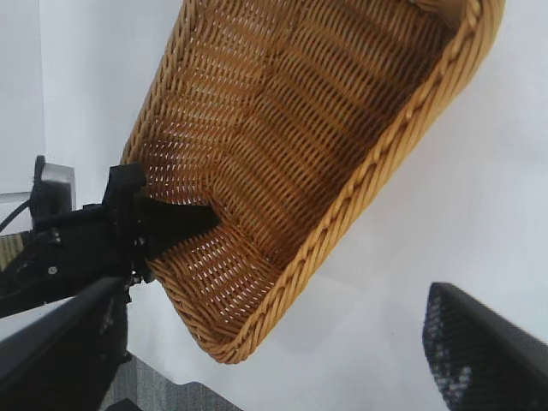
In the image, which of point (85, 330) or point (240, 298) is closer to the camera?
point (85, 330)

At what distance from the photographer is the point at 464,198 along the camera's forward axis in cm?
26.3

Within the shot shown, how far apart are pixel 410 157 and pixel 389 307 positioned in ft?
0.333

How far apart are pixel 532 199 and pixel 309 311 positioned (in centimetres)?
17.5

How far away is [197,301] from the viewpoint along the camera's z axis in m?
0.313

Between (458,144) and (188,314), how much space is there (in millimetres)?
208

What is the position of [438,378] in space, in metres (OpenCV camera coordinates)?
(0.040, 0.045, 0.109)

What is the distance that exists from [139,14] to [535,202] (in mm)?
412

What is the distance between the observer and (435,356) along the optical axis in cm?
11.0

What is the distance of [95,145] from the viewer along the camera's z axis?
543mm

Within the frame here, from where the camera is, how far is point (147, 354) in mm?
498

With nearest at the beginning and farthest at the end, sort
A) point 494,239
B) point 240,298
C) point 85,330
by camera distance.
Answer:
point 85,330 < point 494,239 < point 240,298

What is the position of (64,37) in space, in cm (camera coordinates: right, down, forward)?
(-27.7, -20.8, 58.0)

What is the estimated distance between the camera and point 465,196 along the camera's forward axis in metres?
0.262

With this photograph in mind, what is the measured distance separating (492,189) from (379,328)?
0.119 m

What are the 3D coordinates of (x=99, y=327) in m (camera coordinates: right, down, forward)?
(-0.039, 0.029, 0.098)

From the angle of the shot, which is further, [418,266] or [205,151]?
[205,151]

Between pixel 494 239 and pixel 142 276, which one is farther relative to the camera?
pixel 142 276

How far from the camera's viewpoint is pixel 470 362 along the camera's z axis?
3.71 inches

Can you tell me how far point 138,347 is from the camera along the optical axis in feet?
1.668

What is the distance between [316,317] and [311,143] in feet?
0.436

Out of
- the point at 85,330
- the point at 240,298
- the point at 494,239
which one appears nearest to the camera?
the point at 85,330

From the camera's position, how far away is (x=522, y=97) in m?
0.241
